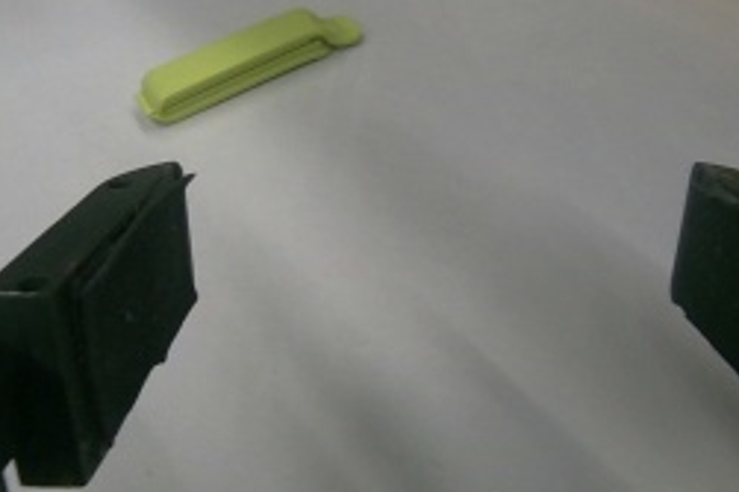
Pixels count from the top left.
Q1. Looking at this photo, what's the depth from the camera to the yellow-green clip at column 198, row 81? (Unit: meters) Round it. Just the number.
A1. 0.17

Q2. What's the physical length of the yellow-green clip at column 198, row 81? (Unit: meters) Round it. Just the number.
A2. 0.06

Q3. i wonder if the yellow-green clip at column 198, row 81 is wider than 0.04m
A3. Nope.

